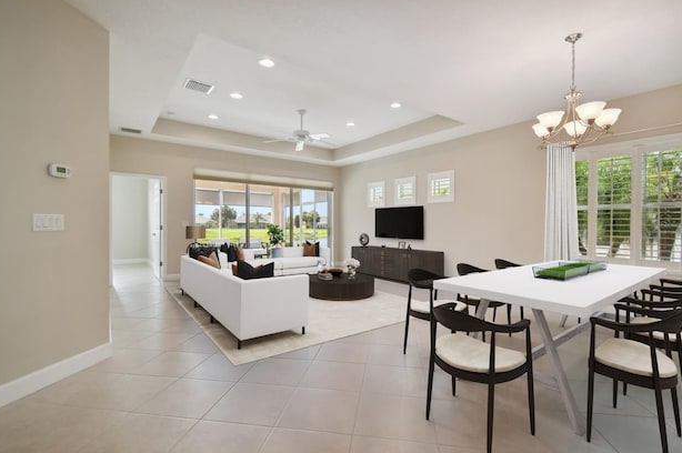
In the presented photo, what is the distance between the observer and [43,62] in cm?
249

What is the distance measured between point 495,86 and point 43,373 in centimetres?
528

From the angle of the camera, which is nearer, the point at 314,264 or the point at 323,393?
the point at 323,393

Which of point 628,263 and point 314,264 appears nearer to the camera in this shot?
point 628,263

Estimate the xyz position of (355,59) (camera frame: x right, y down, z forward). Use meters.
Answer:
(0.16, -1.74, 3.36)

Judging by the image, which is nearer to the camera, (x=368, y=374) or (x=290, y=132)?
(x=368, y=374)

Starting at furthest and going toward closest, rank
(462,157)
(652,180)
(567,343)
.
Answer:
(462,157) > (652,180) > (567,343)

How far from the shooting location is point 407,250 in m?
6.81

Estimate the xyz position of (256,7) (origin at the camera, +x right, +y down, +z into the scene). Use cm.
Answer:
(-67, -174, 257)

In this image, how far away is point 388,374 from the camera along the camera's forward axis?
8.78 ft

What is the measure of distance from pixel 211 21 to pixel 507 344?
413 cm

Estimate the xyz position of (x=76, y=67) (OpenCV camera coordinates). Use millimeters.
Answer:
(-2213, -1333, 2730)

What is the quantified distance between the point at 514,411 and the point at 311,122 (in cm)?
572

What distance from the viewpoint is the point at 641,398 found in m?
2.27

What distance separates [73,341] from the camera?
270 centimetres

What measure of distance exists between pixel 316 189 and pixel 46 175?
22.3ft

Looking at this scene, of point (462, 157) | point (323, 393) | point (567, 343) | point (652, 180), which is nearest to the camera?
point (323, 393)

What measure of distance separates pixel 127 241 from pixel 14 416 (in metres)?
8.94

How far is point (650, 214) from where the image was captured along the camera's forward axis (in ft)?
13.7

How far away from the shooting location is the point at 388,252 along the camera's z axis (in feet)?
23.6

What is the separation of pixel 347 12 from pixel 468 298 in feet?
9.57

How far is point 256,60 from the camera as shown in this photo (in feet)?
12.9

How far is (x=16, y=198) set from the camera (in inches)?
91.6
